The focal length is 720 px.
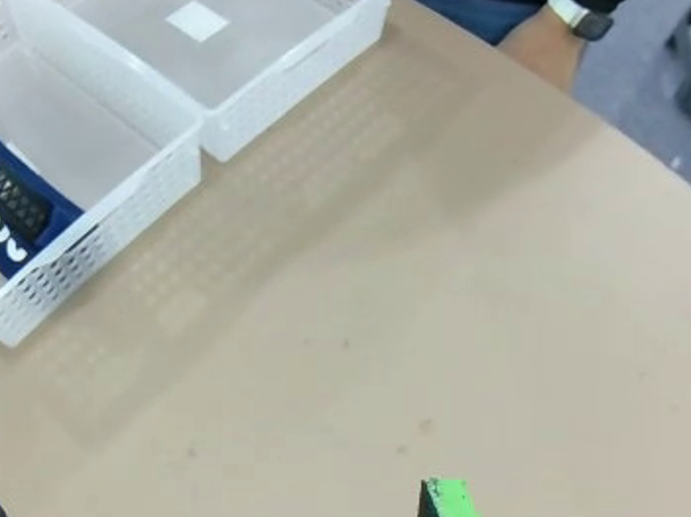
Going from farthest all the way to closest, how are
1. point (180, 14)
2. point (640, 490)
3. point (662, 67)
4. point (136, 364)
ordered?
point (662, 67), point (180, 14), point (136, 364), point (640, 490)

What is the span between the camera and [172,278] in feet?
1.85

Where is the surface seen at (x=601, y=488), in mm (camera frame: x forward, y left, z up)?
(432, -170, -145)

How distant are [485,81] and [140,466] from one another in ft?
1.44

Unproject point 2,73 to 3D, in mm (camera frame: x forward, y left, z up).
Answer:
(601, 311, 180)

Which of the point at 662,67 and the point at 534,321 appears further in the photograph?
the point at 662,67

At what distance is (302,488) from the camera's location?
45.8cm

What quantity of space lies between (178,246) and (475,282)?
0.24m

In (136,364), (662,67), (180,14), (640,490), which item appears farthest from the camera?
(662,67)

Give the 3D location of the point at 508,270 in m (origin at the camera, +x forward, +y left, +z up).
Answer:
(0.523, -0.121, -0.007)

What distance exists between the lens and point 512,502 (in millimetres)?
438

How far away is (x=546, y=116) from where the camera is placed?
23.47 inches

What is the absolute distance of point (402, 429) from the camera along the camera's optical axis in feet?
1.55

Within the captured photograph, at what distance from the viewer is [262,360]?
0.52 meters

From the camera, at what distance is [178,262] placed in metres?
0.57

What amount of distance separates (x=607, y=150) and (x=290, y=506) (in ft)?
1.24

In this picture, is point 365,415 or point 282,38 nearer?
point 365,415

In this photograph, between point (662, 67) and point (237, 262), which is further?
point (662, 67)

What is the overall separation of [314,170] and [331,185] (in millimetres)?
23

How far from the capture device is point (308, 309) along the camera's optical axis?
536 mm

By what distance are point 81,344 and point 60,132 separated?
0.609ft

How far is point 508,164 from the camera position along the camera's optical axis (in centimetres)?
57.7

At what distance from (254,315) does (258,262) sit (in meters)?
0.05
